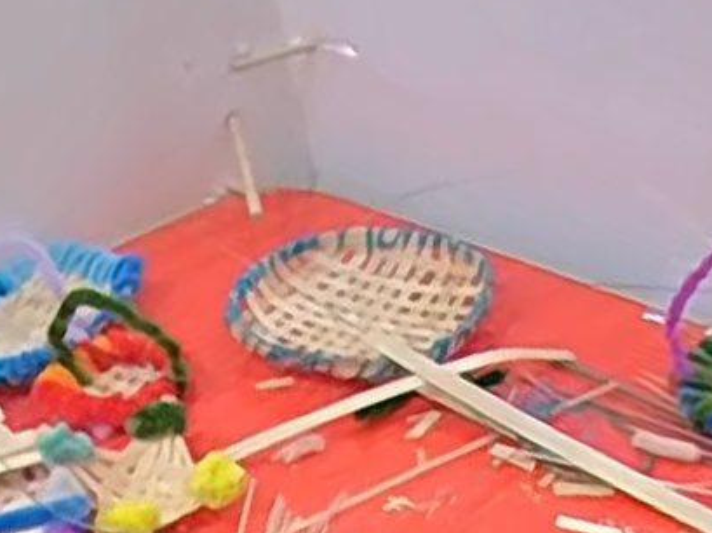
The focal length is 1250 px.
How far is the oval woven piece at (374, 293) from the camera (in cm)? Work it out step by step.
Endpoints: (227, 300), (493, 298)
True span ≈ 11.4 cm
Span in the image = sqrt((493 - 227)^2 + (300 - 298)^2) = 266 px
Depth = focal length * true span / span in the image = 1250 * 11.4 / 266 = 53.6 cm
